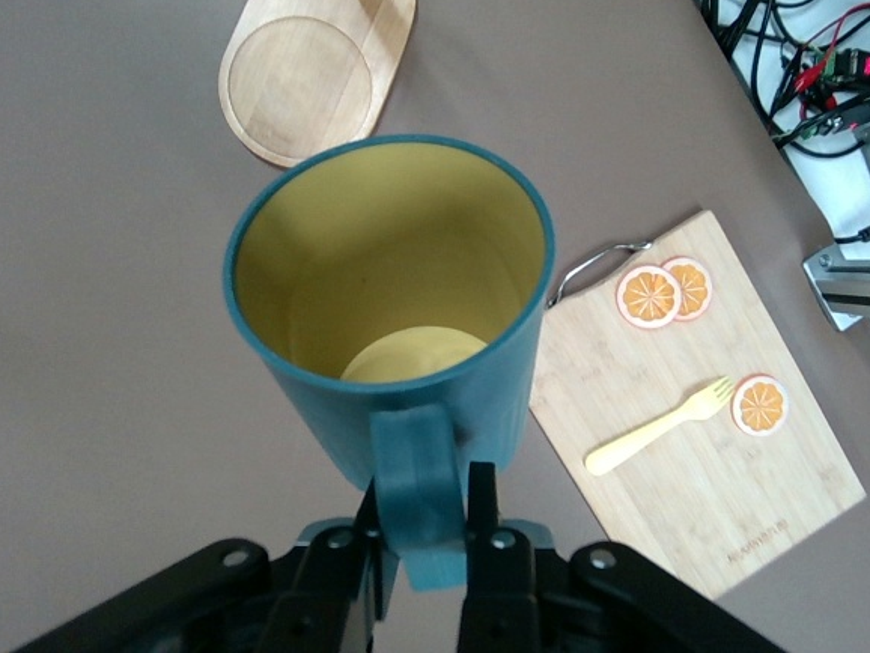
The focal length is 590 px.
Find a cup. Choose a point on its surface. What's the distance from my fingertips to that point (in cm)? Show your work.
Where the fingertips would meet: pixel (434, 518), depth ≈ 16.4 cm
Cup: pixel (387, 276), depth ≈ 20.0 cm
Ahead = object depth − fingertip depth = 20.0 − 16.4 = 3.6 cm
Right of the fingertips ≈ -1.8 cm
Down from the fingertips ≈ -7.0 cm
Total distance = √(ahead² + right² + down²) = √(3.6² + (-1.8)² + (-7.0)²) = 8.1 cm
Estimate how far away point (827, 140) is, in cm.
56.7
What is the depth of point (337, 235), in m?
0.18
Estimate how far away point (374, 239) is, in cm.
18.5
